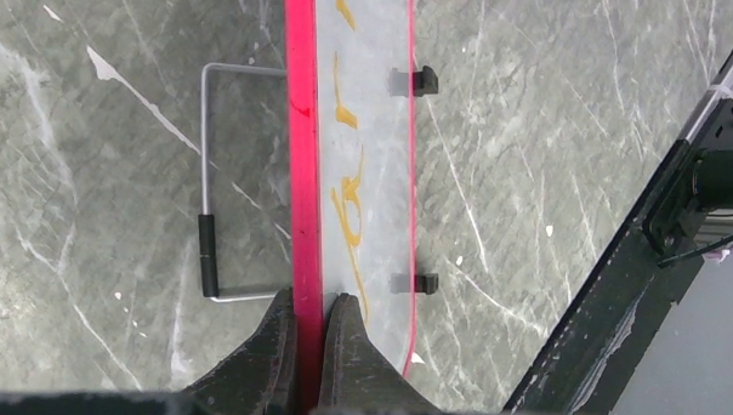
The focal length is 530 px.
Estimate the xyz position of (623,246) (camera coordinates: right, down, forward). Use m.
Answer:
(0.260, 0.041, 0.540)

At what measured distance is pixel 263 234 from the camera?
0.358 meters

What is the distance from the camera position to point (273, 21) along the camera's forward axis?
1.179 ft

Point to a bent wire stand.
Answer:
(209, 254)

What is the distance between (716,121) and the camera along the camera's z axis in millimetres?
600

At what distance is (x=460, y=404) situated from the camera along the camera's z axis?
0.446 m

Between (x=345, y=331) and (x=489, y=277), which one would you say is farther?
(x=489, y=277)

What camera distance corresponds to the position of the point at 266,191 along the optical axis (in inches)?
14.09

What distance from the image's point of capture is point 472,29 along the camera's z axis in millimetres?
442

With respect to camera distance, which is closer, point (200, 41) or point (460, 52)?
point (200, 41)

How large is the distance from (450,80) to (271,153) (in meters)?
0.164

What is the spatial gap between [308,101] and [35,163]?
0.247 metres

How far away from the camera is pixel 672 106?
57.5 centimetres

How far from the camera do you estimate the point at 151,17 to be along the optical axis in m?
0.321

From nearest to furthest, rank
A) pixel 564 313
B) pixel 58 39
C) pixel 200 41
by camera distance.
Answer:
pixel 58 39
pixel 200 41
pixel 564 313

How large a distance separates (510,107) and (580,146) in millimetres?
95

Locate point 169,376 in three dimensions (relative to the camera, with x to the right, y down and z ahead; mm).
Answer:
(-128, 110, 328)

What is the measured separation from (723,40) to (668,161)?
163 mm
